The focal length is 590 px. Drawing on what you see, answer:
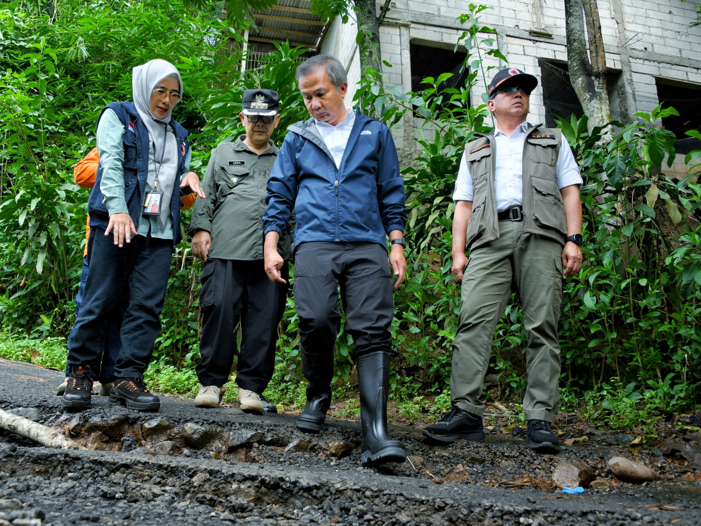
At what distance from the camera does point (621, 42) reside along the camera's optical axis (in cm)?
1018

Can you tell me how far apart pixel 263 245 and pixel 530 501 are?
1.84m

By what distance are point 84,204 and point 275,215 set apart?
12.4 feet

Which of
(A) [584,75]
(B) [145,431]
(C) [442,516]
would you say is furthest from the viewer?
(A) [584,75]

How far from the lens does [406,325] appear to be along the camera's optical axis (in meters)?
4.81

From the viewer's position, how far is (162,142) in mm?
3191

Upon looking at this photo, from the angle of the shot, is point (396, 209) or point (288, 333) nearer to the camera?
point (396, 209)

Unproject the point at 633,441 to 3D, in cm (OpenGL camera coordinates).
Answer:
(142, -89, -299)

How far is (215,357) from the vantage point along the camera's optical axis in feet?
10.9

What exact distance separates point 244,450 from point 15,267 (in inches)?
210

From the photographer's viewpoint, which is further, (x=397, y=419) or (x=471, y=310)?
(x=397, y=419)

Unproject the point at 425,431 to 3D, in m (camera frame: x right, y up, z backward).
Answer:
(0.37, -0.82, -2.88)

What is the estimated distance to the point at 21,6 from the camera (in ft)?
31.8

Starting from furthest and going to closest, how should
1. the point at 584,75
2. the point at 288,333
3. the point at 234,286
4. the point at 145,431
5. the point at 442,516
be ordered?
the point at 584,75, the point at 288,333, the point at 234,286, the point at 145,431, the point at 442,516

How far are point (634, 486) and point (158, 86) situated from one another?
2973 millimetres

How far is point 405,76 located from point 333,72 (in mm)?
6265

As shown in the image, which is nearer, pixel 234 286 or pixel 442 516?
pixel 442 516

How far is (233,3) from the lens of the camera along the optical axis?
7.21 metres

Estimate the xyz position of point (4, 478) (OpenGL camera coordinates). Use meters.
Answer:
(-1.15, -0.71, -1.91)

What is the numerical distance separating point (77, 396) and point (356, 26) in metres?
7.58

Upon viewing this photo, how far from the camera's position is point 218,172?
361 centimetres

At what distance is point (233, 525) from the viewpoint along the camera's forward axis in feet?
5.53

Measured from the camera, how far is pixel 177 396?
466cm
